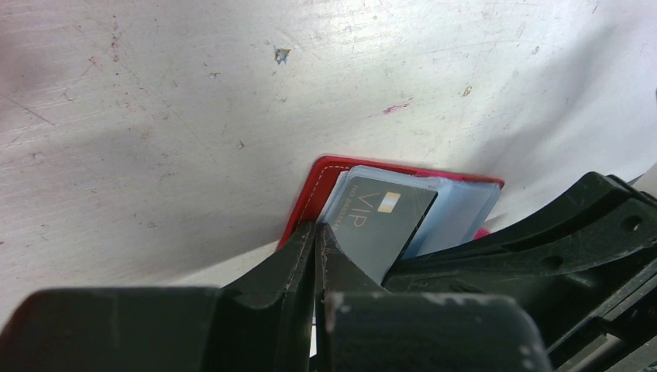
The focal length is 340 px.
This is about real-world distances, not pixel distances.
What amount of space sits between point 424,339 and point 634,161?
19.34 inches

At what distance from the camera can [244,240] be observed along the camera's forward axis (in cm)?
13.8

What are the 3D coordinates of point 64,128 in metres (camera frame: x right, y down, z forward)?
(-0.065, -0.015, 0.082)

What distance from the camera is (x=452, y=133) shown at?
0.545 ft

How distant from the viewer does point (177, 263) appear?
12.7 cm

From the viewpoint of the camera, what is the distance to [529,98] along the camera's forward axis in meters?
0.182

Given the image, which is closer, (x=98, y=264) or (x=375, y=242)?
(x=98, y=264)

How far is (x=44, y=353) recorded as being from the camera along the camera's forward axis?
2.9cm

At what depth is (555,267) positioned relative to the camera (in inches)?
5.94

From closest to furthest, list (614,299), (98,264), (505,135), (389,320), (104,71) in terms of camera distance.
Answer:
1. (389,320)
2. (104,71)
3. (98,264)
4. (614,299)
5. (505,135)

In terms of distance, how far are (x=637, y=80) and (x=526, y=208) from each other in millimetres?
119

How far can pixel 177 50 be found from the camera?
0.084 meters

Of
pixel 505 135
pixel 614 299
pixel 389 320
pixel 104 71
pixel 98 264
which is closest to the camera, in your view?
pixel 389 320

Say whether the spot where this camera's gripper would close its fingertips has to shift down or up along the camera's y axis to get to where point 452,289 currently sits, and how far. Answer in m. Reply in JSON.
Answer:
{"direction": "down", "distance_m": 0.035}

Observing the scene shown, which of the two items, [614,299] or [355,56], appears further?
[614,299]

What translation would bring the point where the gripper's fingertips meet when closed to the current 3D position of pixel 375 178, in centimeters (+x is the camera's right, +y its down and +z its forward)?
(2.7, -2.2, -0.1)

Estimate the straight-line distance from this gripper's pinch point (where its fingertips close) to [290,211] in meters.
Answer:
0.016

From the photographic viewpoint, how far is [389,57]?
4.68 inches

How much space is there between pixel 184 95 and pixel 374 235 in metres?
0.110

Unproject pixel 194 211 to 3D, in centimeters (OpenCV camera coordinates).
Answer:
(-4.6, 0.7, 11.6)

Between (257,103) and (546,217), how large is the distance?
6.05 inches

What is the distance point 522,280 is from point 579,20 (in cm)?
13.1

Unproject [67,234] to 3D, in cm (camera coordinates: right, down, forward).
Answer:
(-7.7, 1.3, 9.9)

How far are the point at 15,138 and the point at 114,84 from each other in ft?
0.084

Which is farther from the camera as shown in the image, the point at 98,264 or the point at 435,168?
the point at 435,168

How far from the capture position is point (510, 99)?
0.174m

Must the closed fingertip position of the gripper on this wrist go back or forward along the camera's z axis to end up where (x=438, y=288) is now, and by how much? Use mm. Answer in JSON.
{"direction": "forward", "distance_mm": 29}
